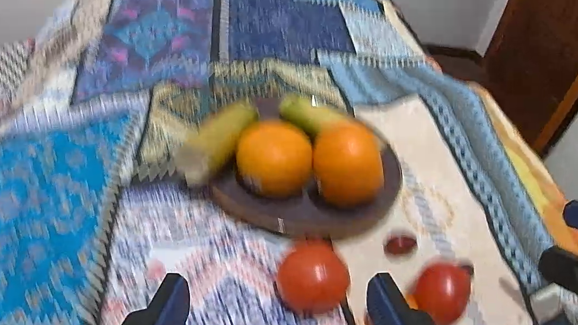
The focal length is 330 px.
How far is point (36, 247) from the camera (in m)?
0.214
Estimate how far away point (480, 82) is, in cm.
182.1
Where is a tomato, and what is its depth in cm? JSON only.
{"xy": [313, 280], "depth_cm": 19.4}
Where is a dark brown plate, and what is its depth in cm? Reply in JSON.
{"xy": [298, 216], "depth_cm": 26.0}
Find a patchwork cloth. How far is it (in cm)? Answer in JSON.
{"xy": [36, 236], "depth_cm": 22.2}
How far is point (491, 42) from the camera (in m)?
1.810
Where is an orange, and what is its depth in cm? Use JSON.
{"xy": [274, 153], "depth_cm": 25.5}
